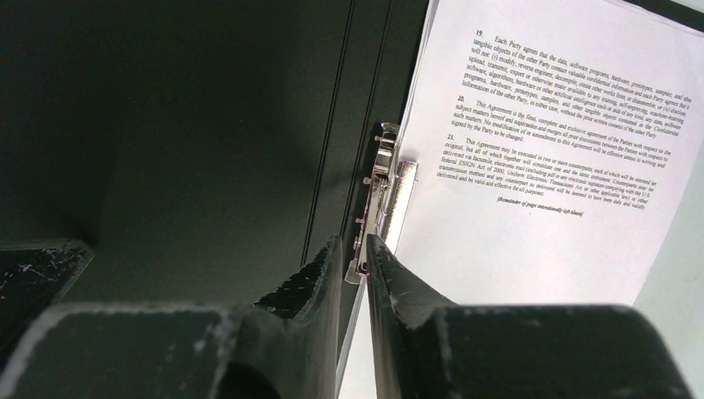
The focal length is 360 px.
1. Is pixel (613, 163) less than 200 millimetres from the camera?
no
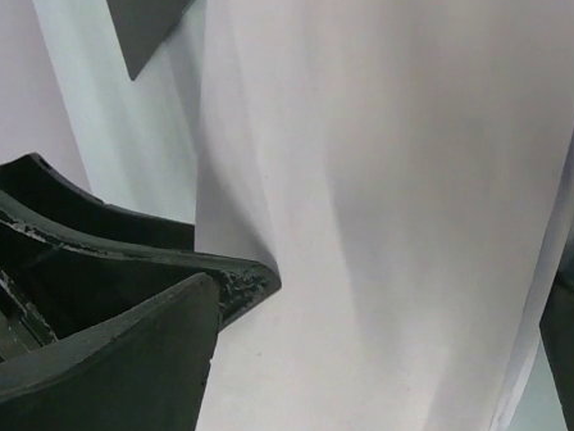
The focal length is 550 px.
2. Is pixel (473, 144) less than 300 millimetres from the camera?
yes
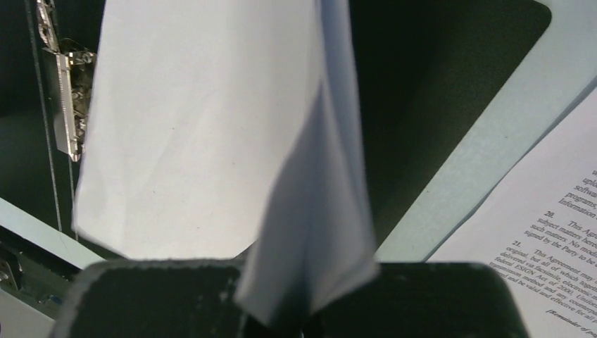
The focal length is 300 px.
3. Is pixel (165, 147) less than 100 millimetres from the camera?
no
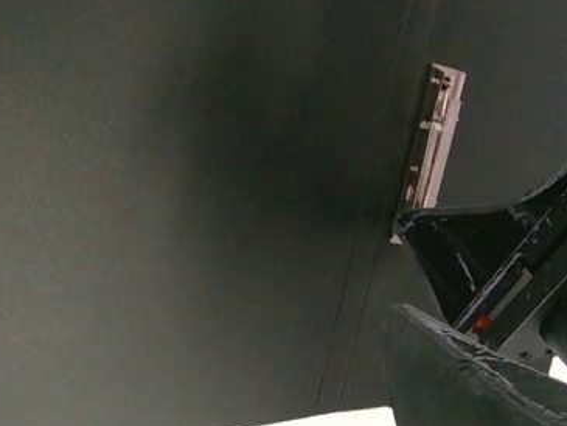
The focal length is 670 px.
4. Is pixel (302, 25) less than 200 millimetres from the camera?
no
